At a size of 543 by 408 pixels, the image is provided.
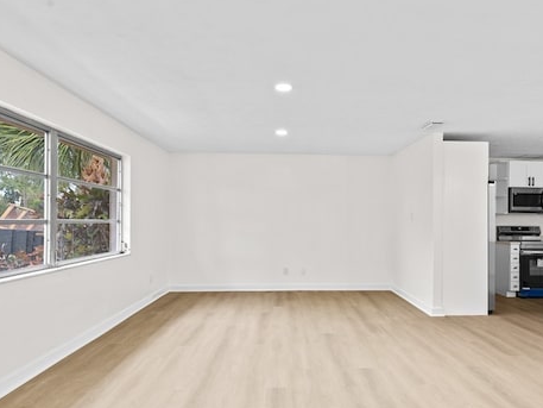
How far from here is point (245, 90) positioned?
331 cm

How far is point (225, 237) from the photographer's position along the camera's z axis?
6.57 m

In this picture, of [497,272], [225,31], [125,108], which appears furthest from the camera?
[497,272]

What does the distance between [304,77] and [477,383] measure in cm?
282

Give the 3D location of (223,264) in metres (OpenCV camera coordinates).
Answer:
(-0.84, 1.10, 6.55)

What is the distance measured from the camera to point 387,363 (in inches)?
124

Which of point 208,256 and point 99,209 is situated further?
point 208,256

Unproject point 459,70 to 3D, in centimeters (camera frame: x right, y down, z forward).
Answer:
(147, -104, 274)

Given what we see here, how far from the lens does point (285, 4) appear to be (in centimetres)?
196

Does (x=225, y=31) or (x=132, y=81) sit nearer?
(x=225, y=31)

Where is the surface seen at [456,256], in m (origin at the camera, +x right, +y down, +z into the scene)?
(2.54, 0.72, 4.76)

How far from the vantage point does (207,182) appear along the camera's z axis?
6612mm

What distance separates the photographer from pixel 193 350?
3.59 m

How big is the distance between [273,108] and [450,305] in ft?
11.5

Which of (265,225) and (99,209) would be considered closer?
(99,209)

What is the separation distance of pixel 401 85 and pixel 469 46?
0.74m

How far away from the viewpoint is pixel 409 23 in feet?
6.89

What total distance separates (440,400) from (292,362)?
49.3 inches

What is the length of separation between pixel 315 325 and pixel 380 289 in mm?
2531

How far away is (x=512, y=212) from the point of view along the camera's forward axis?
19.9 feet

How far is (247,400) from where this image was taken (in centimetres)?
256

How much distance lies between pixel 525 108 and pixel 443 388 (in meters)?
2.92

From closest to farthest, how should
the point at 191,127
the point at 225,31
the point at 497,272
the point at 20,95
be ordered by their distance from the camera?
the point at 225,31 < the point at 20,95 < the point at 191,127 < the point at 497,272
